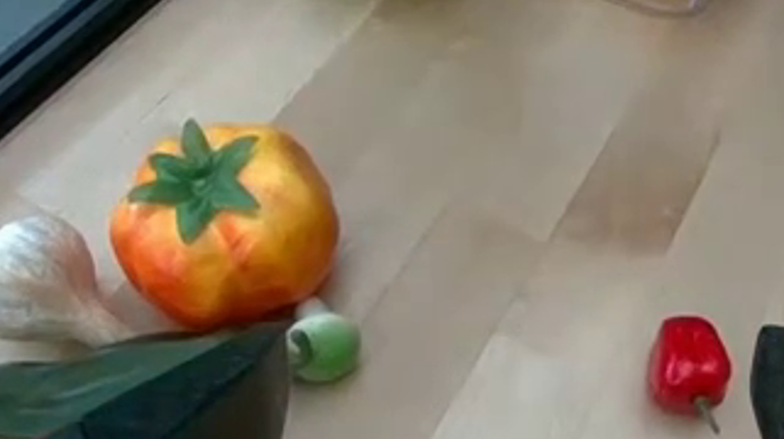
<question>For a loop over y counting up from 0 in top-left-origin pixel coordinates, which is reached first, the garlic bulb @ column 28, row 296 or the orange tomato @ column 223, row 230? Answer in JSON.</question>
<answer>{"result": "the orange tomato"}</answer>
<question>If this photo were flipped top-to-bottom, would the garlic bulb @ column 28, row 296 be to the right or left of the orange tomato @ column 223, row 230? Answer in JSON.</question>
<answer>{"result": "left"}</answer>
<question>In image pixels, stepping by dx = x of the garlic bulb @ column 28, row 296 minus x of the orange tomato @ column 223, row 230 moves you which way, right or left? Answer in JSON.</question>
<answer>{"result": "left"}</answer>
<question>Trimming the picture strip by strip from its bottom, does the orange tomato @ column 223, row 230 survive longer than the garlic bulb @ column 28, row 296? Answer in JSON.</question>
<answer>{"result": "yes"}</answer>
